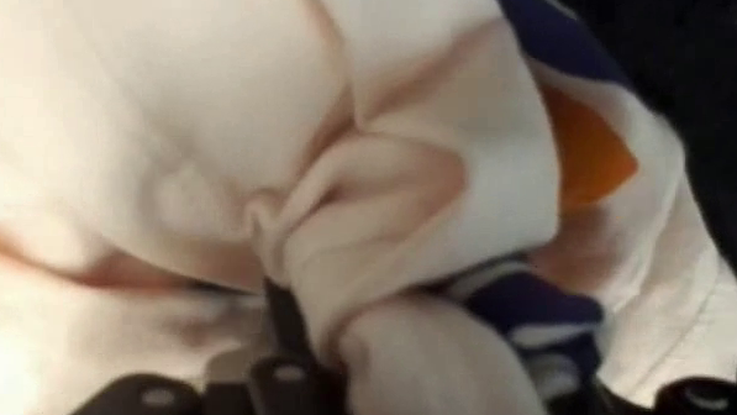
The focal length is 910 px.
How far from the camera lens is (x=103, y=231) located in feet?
0.46

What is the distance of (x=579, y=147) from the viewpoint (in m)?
0.14

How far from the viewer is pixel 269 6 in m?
0.12

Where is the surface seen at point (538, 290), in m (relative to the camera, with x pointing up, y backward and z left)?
(-0.012, -0.131, -0.023)

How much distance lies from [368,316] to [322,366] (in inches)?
0.47

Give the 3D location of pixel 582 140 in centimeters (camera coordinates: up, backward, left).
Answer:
(1.0, -14.3, -3.1)

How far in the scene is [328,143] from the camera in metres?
0.13

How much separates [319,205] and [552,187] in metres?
0.03

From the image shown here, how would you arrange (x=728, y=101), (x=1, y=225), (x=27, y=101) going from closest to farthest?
(x=27, y=101) < (x=1, y=225) < (x=728, y=101)

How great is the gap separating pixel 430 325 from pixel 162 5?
57 millimetres

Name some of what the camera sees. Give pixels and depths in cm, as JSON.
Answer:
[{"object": "cloth", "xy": [27, 35], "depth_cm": 12.5}]

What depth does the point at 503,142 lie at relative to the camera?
12.6cm

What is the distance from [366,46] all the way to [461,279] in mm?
35

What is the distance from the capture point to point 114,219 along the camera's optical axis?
0.453 feet

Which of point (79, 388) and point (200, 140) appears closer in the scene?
point (200, 140)

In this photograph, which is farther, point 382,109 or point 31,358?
point 31,358

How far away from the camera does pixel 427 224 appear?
126mm

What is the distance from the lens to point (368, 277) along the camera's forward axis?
0.13 meters
